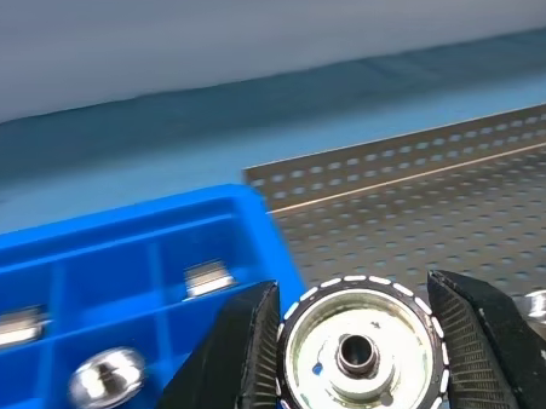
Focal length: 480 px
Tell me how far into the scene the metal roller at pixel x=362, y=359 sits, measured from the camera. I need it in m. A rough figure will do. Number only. 0.09
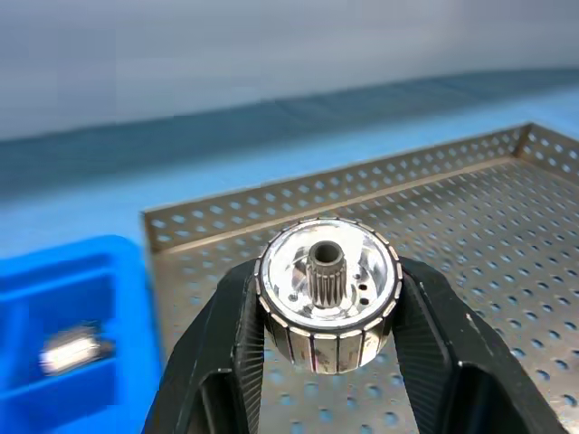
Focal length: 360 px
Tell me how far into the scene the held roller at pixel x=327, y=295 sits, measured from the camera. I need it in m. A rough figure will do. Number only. 0.08
